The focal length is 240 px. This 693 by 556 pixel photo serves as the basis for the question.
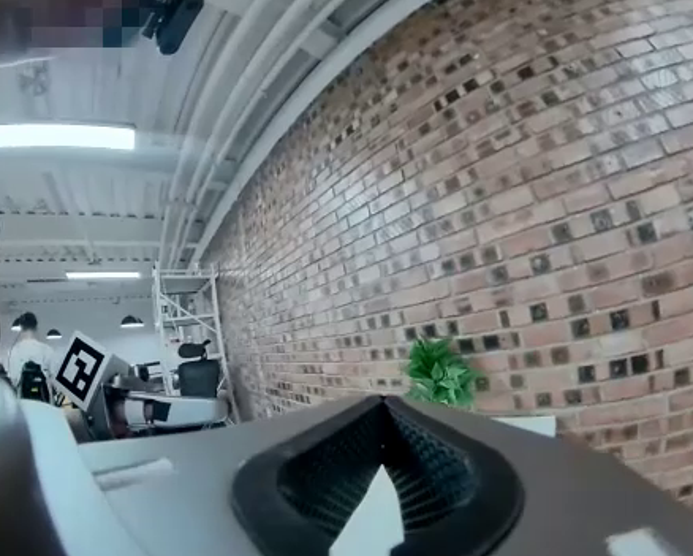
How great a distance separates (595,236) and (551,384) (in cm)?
39.3

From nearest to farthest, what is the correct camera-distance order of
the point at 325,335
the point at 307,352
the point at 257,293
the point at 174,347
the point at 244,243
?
1. the point at 325,335
2. the point at 307,352
3. the point at 257,293
4. the point at 244,243
5. the point at 174,347

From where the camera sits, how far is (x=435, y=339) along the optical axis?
70.8 centimetres

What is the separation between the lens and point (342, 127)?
3.397 ft

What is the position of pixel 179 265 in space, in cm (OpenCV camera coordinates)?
(-316.1, -24.3, 418.8)

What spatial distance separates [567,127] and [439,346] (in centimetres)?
70.5

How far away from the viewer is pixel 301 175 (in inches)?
50.35

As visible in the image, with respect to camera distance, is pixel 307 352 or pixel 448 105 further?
pixel 307 352

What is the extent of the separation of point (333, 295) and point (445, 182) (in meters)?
0.662

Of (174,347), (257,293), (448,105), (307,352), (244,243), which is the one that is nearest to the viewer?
(448,105)

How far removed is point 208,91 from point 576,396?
84.04 inches

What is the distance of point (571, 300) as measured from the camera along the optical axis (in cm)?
42.4

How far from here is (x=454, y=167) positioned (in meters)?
0.650

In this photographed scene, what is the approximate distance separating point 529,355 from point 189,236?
162.34 inches

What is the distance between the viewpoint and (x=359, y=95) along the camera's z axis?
0.953 metres

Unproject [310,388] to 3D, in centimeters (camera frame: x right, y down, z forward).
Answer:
(-20.5, 60.1, 124.5)

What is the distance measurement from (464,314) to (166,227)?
3.311 metres

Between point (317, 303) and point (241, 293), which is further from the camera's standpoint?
point (241, 293)

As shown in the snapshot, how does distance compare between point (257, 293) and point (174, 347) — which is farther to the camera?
point (174, 347)

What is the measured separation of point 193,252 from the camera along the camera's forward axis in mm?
3853

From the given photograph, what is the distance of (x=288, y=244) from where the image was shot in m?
1.366

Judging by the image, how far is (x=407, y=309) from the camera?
2.594 feet

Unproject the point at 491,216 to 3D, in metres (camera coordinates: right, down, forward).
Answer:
(0.395, -0.175, 0.575)
